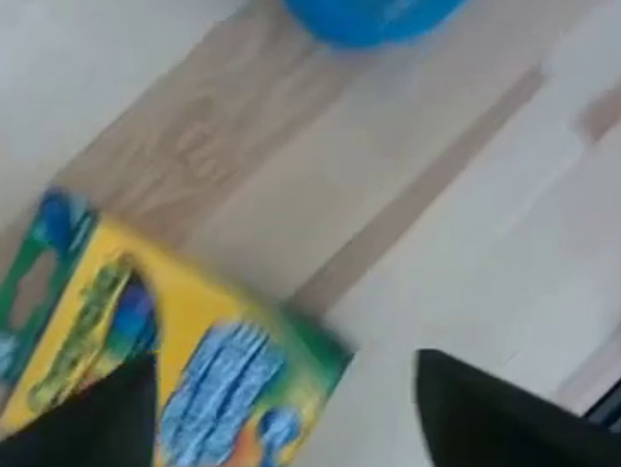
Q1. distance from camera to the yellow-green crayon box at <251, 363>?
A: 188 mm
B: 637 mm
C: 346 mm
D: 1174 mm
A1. A

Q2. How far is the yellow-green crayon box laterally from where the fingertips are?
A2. 5 mm to the left

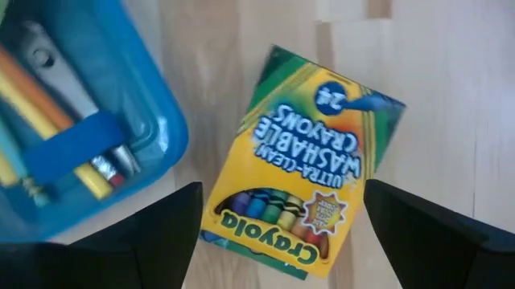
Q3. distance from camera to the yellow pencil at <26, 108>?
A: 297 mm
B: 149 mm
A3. B

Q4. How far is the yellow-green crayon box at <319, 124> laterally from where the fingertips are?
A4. 18 mm to the right

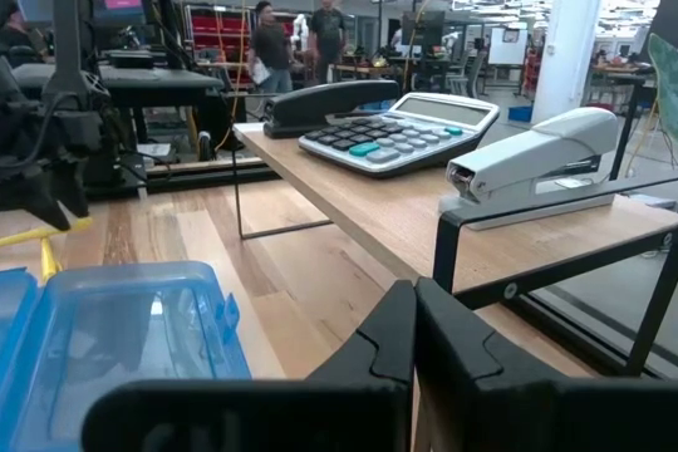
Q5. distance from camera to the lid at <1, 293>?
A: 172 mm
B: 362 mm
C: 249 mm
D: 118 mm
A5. B

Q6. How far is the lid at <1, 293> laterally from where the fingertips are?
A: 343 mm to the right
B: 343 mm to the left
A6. B

